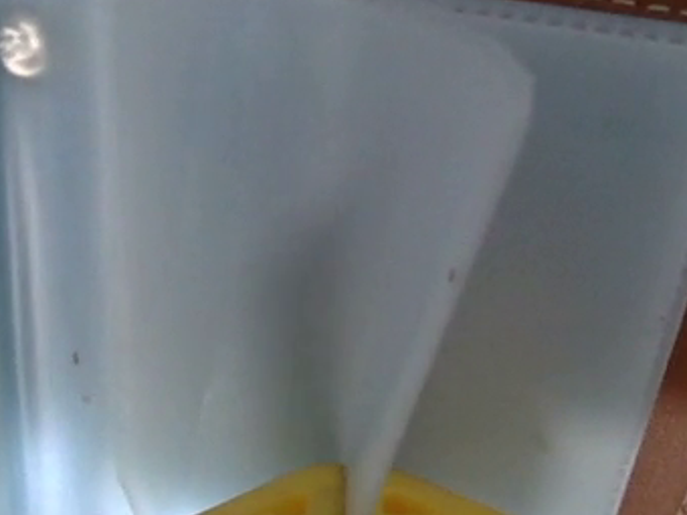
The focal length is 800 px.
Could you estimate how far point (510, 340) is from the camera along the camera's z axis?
91 mm

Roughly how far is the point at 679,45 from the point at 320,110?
0.116 feet

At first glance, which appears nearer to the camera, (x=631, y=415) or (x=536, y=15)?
(x=536, y=15)

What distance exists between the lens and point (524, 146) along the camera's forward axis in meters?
0.080

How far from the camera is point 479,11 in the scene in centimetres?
7.5

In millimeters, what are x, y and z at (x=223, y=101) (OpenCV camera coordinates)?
(-12, -16, 79)

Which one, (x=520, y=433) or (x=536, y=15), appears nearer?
(x=536, y=15)

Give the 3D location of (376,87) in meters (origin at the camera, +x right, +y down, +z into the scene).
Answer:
(0.003, -0.017, 0.078)

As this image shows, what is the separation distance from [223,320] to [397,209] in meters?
0.023

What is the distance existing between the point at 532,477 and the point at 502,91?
49 mm

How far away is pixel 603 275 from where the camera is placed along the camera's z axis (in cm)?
8.7

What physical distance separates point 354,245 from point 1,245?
38 millimetres

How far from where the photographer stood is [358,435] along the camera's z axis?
9.6 centimetres

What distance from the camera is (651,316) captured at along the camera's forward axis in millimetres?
89

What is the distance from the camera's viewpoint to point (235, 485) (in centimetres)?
10.0

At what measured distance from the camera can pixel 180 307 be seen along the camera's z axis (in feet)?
0.293

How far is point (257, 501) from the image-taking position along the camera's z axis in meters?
0.081

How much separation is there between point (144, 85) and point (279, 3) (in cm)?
1.6

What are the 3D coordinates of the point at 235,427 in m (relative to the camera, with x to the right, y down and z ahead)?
(-0.013, 0.020, 0.096)
